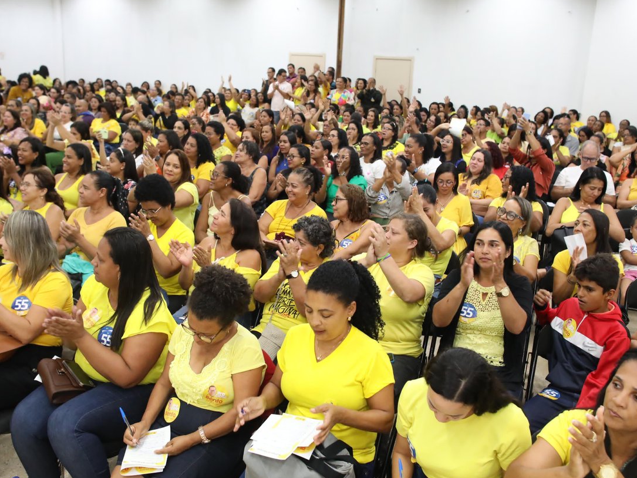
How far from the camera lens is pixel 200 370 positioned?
7.48ft

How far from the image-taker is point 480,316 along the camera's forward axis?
272 centimetres

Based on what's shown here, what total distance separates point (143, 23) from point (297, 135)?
12827 mm

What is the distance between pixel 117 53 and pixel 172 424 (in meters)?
18.0

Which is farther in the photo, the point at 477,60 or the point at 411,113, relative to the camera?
the point at 477,60

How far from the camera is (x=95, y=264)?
249 centimetres

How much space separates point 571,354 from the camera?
2.64m

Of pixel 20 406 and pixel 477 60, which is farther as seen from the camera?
pixel 477 60

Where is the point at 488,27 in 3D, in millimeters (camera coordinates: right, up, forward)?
(3880, 4831, 12773)

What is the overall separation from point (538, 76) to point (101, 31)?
13.5 m

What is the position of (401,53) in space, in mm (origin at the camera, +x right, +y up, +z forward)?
(2078, 4638, 13902)

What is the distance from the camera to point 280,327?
296cm

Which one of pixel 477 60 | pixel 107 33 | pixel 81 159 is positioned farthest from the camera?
pixel 107 33

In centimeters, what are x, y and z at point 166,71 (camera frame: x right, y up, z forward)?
(-475, 522, 1728)

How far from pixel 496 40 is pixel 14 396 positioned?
41.7 feet

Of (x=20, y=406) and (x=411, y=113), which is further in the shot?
(x=411, y=113)

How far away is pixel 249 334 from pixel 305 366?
12.6 inches

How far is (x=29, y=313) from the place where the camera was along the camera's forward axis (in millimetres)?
2618

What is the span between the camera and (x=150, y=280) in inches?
101

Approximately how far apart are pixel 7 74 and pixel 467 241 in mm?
17978

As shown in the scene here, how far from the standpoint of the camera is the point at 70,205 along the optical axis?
4.79 m

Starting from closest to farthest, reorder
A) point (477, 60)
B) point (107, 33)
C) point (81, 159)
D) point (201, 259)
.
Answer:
1. point (201, 259)
2. point (81, 159)
3. point (477, 60)
4. point (107, 33)

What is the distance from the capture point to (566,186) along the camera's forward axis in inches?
233
